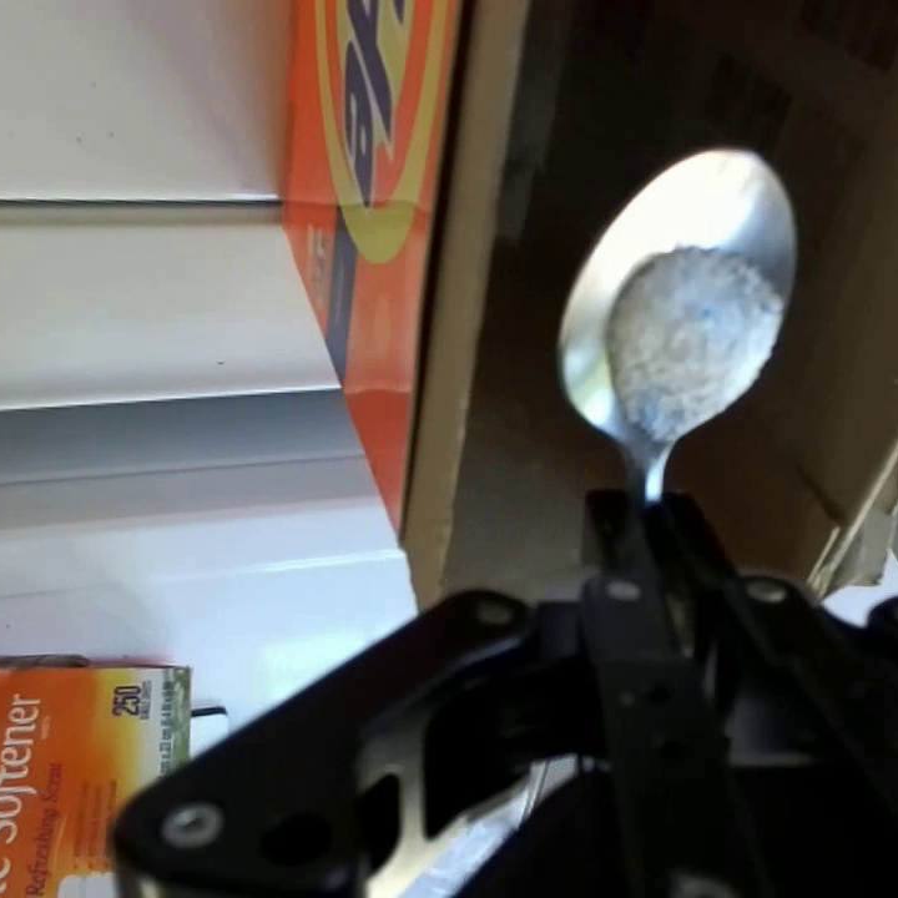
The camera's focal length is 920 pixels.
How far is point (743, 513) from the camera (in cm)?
25.2
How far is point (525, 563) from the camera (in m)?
0.22
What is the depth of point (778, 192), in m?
0.15
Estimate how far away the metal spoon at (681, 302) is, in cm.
14.7
